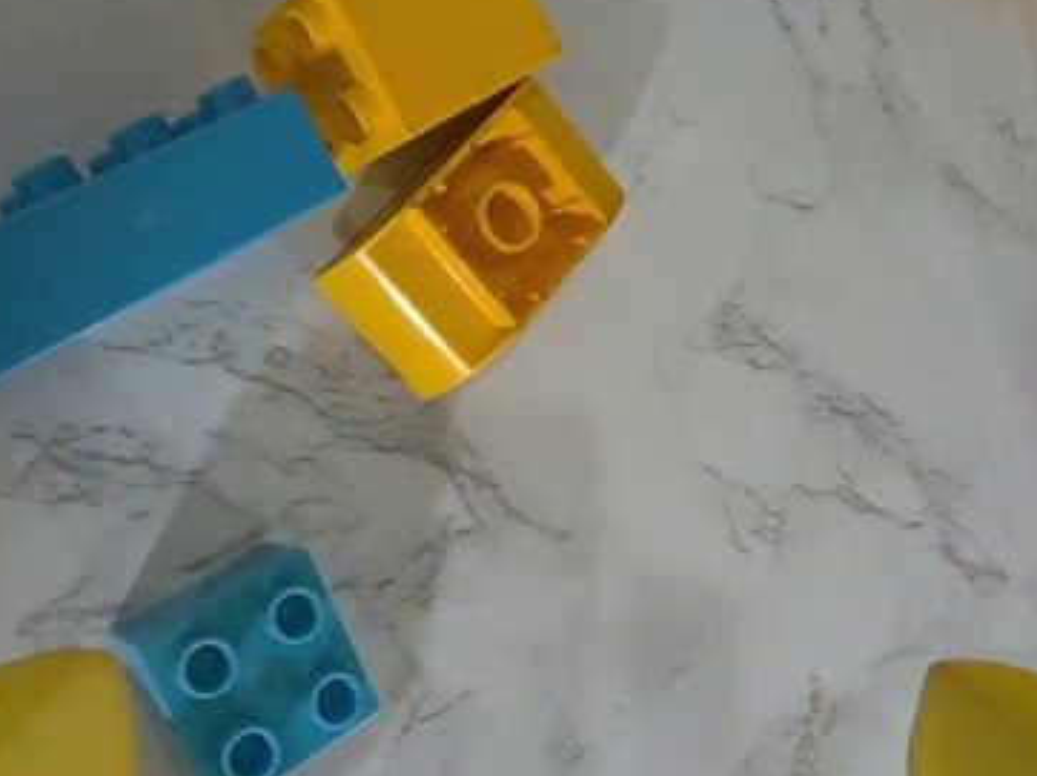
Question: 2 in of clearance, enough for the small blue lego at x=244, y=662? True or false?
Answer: True.

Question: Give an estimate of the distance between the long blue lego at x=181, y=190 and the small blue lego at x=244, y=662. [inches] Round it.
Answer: I'd say 3 in.

